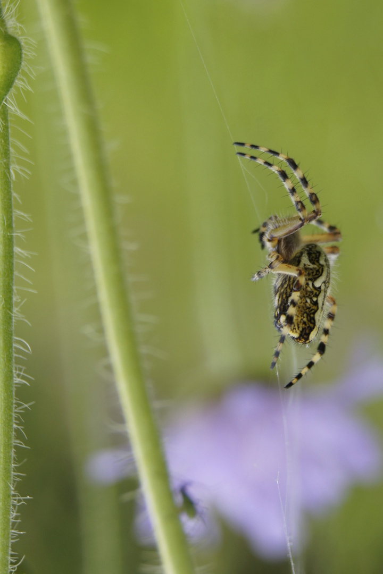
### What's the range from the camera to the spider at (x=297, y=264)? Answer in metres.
In this image, the depth of the spider at (x=297, y=264) is roughly 0.092 m.

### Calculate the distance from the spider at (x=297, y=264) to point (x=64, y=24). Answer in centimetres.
Point (x=64, y=24) lies at a distance from the spider at (x=297, y=264) of about 3.6 cm.

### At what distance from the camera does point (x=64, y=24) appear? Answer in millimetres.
The camera sees point (x=64, y=24) at a depth of 73 mm.

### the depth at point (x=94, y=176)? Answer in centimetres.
Point (x=94, y=176) has a depth from the camera of 7.5 cm.

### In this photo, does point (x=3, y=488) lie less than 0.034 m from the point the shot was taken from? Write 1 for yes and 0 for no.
0

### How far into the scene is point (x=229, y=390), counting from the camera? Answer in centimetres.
In camera coordinates, point (x=229, y=390) has a depth of 11.1 cm.

